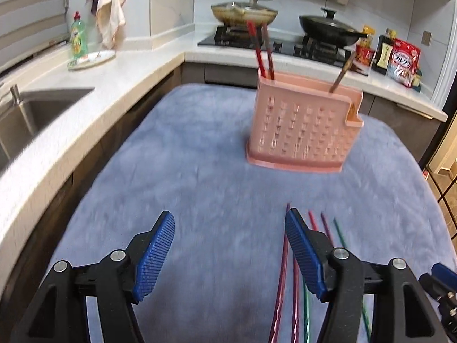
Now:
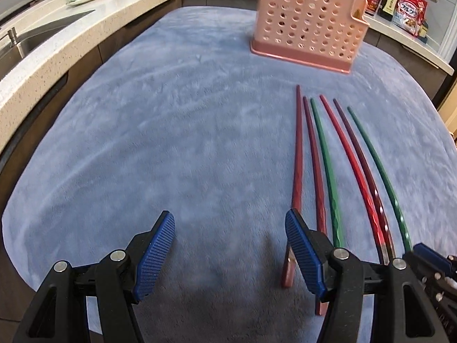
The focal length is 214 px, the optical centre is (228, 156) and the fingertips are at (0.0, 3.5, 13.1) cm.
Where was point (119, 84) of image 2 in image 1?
[123, 201]
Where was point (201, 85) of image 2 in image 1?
[200, 210]
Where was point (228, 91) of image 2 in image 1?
[224, 217]
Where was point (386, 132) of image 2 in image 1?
[368, 236]
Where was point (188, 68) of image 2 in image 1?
[187, 189]
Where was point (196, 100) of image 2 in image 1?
[195, 230]
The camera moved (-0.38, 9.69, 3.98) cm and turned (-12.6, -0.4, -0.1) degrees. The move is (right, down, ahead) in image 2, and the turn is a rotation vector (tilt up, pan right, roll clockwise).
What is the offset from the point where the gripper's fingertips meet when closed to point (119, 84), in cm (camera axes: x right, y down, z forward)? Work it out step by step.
Same point in image 1: (123, 201)
Lens distortion: too large to triangulate
Estimated depth ~ 24.4 cm
Right of the camera ~ -14.4 cm
Down from the camera ~ -9.4 cm
Offset = (right, down, depth) - fingertips = (-14.4, -9.4, 24.4) - (0.0, 3.5, 13.1) = (-14.4, -12.9, 11.3) cm
Would closing now pinch that exact spot? no
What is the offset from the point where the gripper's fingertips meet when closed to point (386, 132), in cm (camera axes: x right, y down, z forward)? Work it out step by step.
Same point in image 1: (368, 236)
Lens distortion: too large to triangulate
Estimated depth ~ 23.7 cm
Right of the camera ~ 22.0 cm
Down from the camera ~ -3.3 cm
Offset = (right, down, depth) - fingertips = (22.0, -3.3, 23.7) - (0.0, 3.5, 13.1) = (22.0, -6.8, 10.6) cm
Would closing now pinch that exact spot? no
